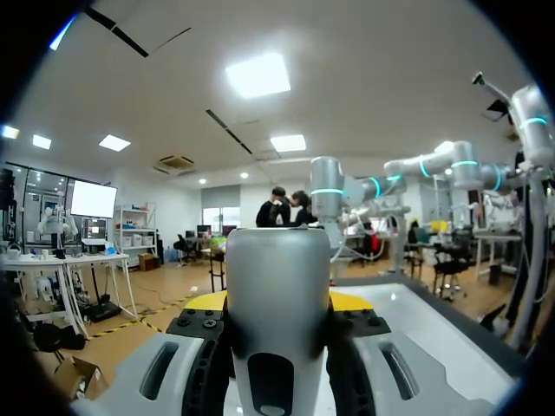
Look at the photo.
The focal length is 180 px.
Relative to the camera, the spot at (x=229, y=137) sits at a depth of 3.0 m.
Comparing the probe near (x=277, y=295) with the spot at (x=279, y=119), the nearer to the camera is the probe near (x=277, y=295).
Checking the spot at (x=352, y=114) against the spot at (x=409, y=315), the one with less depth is the spot at (x=409, y=315).
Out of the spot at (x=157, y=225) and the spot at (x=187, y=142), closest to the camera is the spot at (x=187, y=142).
